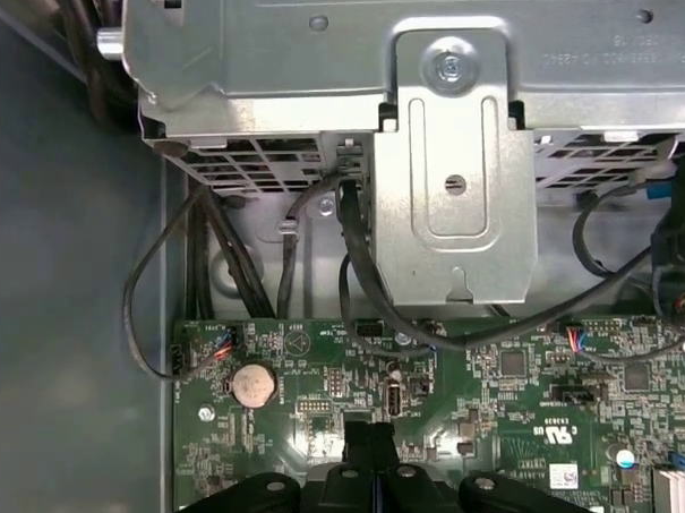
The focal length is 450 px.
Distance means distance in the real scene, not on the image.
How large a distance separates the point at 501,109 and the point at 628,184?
0.109 meters

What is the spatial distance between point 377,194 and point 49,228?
0.099 m

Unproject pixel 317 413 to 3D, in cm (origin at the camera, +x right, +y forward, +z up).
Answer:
(-1.2, 21.1, -7.5)

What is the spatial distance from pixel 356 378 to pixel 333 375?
0.011m

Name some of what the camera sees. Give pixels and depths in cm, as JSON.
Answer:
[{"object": "metal drive cage bracket", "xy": [453, 182], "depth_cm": 13.6}, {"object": "coin battery", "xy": [253, 384], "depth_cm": 20.7}]

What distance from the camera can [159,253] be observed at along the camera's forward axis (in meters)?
0.206

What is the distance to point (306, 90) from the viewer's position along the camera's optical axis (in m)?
0.139

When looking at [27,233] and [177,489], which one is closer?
[27,233]

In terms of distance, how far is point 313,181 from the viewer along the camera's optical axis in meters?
0.203

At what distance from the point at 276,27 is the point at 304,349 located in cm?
13.7

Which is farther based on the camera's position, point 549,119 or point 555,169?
point 555,169

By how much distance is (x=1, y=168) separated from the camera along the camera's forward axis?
11.6 cm

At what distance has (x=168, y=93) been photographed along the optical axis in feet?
0.317

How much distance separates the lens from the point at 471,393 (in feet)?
0.690

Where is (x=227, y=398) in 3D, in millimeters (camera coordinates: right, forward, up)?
(-55, 213, -68)

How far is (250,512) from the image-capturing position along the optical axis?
0.094m

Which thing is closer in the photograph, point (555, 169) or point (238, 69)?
point (238, 69)

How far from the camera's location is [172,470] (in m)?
0.210
